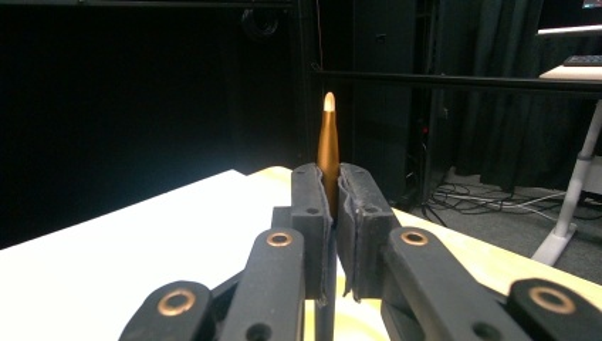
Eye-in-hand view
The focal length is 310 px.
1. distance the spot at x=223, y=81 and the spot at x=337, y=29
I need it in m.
The distance separating the spot at x=223, y=81 and the spot at x=337, y=29 is roughly 0.60 m.
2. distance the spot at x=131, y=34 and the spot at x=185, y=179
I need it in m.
The distance separating the spot at x=131, y=34 and the spot at x=185, y=179 is roughly 0.53 m.
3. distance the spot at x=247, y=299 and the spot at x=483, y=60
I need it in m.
The distance separating the spot at x=247, y=299 and the spot at x=483, y=60 is roughly 2.01 m.
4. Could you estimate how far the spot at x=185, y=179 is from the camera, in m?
In this image, the depth of the spot at x=185, y=179 is roughly 1.20 m.
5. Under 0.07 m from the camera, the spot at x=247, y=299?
Yes.
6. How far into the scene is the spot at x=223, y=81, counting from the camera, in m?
The picture puts the spot at x=223, y=81 at a depth of 1.22 m.
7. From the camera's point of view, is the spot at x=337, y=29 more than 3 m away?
No.
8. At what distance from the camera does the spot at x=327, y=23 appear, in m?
The spot at x=327, y=23 lies at roughly 1.38 m from the camera.
